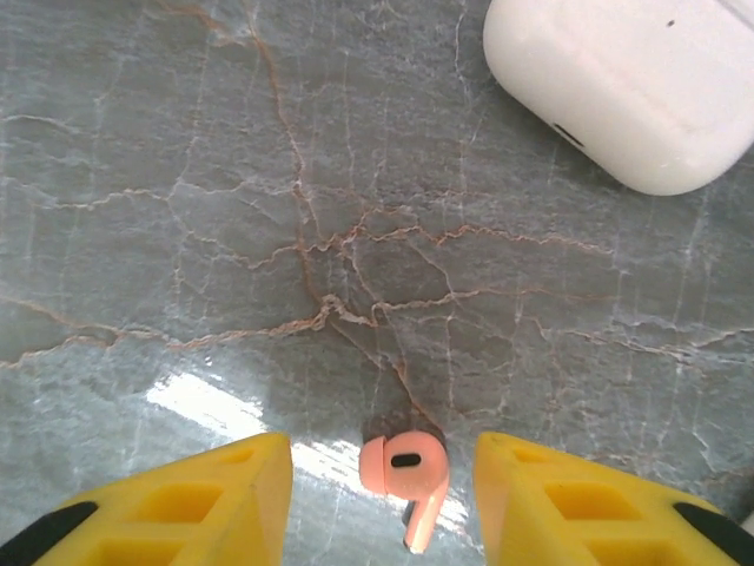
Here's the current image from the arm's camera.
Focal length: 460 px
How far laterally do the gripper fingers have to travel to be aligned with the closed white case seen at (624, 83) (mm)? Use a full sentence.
To line the gripper up with the closed white case seen at (624, 83), it needs to move 45 mm right.
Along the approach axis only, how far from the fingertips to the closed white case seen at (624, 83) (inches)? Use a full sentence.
Only counting the approach direction, the closed white case seen at (624, 83) is forward of the fingertip plane by 0.9 in.
